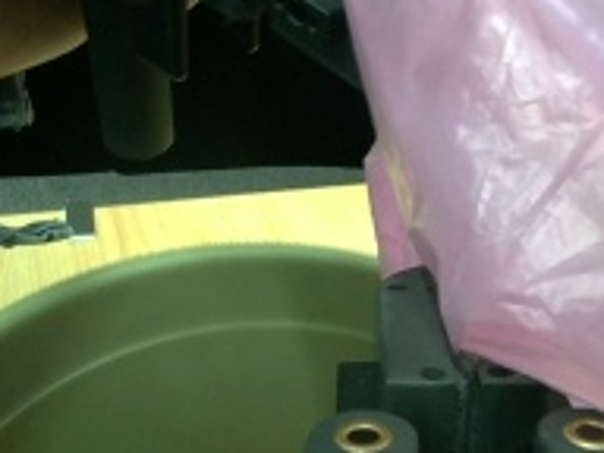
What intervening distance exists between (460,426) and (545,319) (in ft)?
0.054

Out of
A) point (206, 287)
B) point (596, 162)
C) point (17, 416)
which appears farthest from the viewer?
point (206, 287)

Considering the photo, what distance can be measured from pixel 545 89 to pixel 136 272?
17.0 cm

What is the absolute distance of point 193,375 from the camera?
24.6 cm

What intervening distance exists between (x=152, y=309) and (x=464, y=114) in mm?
168

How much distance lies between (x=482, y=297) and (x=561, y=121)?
22 millimetres

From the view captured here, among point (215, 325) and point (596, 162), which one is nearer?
point (596, 162)

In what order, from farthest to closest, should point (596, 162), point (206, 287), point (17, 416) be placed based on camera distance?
point (206, 287) → point (17, 416) → point (596, 162)

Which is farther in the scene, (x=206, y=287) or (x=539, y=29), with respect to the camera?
(x=206, y=287)

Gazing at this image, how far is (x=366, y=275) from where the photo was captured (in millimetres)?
240

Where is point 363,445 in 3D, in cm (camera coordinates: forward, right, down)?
(6.9, 0.6, 2.3)

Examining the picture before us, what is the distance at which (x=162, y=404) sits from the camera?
243 millimetres

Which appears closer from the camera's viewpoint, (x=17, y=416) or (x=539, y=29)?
(x=539, y=29)

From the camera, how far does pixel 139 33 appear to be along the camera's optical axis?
7.15 inches

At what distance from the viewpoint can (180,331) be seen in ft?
0.785

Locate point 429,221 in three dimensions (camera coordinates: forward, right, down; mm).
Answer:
(87, 17, -1)

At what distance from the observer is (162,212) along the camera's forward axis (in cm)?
58.9

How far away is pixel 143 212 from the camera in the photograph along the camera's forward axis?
58.5cm

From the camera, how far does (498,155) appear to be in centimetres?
7.9

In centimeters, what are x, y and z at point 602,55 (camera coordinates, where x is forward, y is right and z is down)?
(7.2, 3.2, -1.9)

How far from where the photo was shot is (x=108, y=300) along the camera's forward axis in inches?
8.65

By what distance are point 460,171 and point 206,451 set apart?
203 mm
